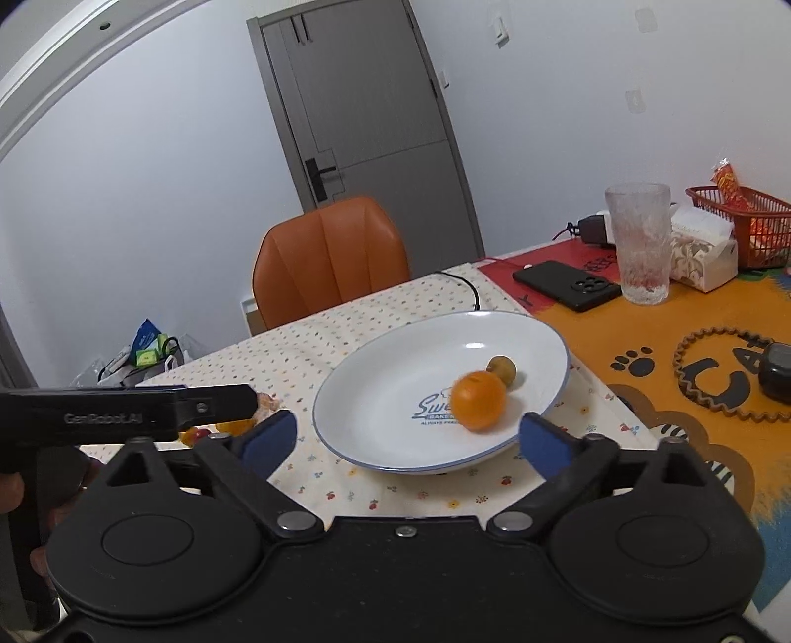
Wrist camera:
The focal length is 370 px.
Query: With two side-by-side cameras at this spot, which would have the bigger pixel offset between views: the orange at pixel [479, 393] or the phone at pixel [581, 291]?
Result: The orange
Query: If this were one lens of a stereo pair, which would show the smaller disparity between left and right images: the orange at pixel [479, 393] or the phone?
Result: The phone
Query: Drag the phone horizontally toward the nearest side edge of the frame. Which of its sides is at the back, right or left?
Result: Left
Query: If a gradient fades the image to black at its bottom edge, which of the orange at pixel [479, 393] or the phone would be dimmed more?
Result: The orange
Query: If this photo were rotated 180 degrees, which would then sit nearer the bottom edge, the orange at pixel [479, 393] or the phone?
Result: The phone
